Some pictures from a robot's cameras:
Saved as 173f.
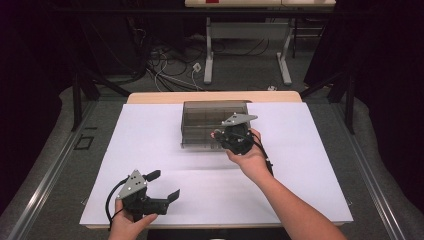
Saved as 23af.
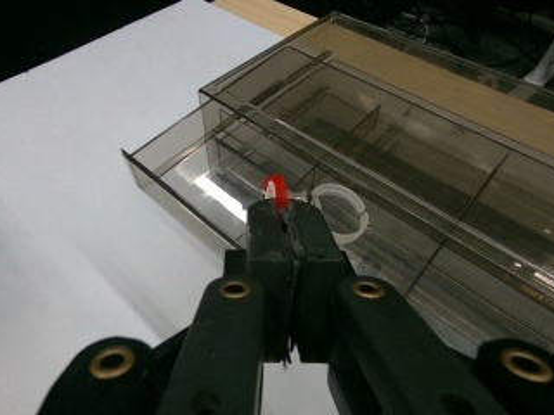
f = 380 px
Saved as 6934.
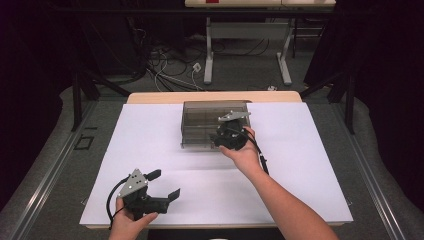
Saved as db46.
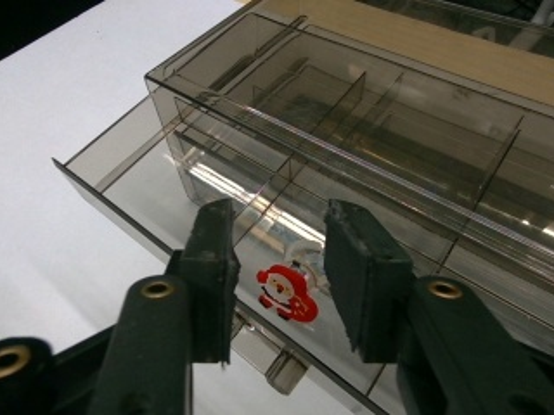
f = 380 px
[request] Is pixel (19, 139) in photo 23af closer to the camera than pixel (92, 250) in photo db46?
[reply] No.
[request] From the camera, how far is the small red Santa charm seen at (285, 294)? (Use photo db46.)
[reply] 13.4 cm.
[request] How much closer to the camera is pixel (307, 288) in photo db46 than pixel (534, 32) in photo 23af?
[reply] 157.0 cm.
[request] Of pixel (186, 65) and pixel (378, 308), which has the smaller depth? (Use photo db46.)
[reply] Pixel (378, 308).
